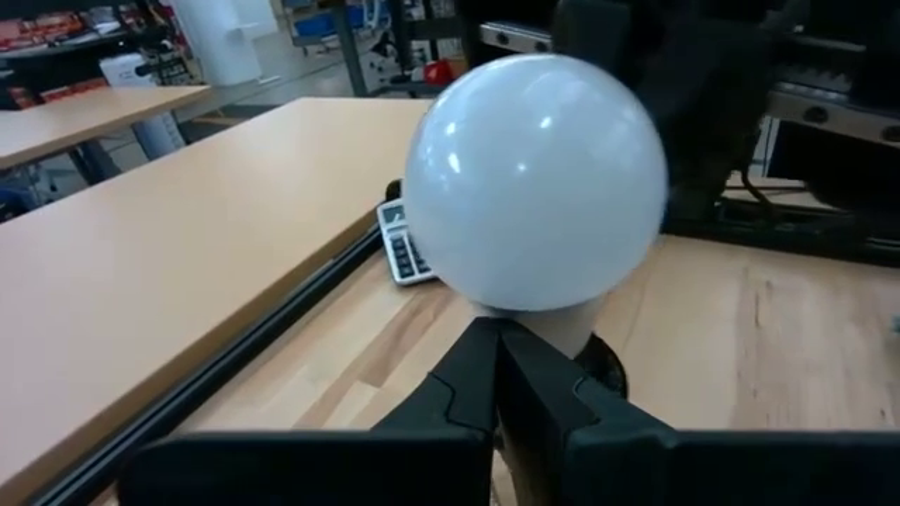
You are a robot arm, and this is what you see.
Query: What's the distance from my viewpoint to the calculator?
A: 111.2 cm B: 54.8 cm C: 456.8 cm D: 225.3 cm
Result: B
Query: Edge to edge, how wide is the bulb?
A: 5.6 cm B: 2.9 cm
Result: A
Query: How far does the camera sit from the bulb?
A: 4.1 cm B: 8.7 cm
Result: B
